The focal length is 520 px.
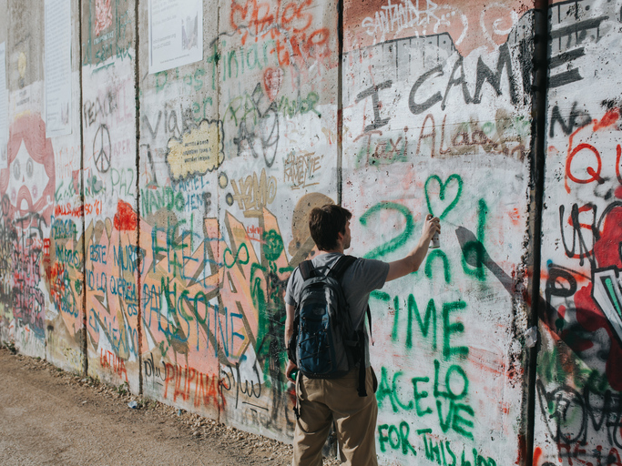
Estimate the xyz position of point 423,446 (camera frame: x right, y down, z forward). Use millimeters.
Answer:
(701, 1337, 3274)

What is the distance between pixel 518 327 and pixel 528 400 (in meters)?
0.40

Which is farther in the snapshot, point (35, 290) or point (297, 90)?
point (35, 290)

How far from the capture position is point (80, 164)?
6234mm

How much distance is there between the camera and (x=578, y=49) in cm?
261

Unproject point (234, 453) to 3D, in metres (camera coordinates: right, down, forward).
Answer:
(-0.60, 1.73, 4.08)

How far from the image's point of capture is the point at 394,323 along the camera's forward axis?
342 cm

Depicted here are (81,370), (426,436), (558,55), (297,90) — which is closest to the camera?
(558,55)

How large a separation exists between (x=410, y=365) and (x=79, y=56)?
5.33 meters

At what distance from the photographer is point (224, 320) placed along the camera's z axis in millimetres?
4527

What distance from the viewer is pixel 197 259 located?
15.6ft

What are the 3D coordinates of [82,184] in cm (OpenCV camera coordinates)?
(-275, -59, 623)

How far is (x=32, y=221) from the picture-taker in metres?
7.32

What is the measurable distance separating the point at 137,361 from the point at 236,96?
2984mm

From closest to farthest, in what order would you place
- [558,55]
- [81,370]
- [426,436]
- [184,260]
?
[558,55]
[426,436]
[184,260]
[81,370]

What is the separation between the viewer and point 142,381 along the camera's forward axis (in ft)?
17.8

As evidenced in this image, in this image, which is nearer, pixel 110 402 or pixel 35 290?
pixel 110 402

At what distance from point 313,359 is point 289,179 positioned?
177 cm

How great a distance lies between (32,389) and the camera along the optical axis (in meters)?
5.95

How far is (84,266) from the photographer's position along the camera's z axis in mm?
6281

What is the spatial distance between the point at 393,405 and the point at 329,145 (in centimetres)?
183

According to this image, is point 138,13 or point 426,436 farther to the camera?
point 138,13

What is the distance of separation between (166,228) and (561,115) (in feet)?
12.0
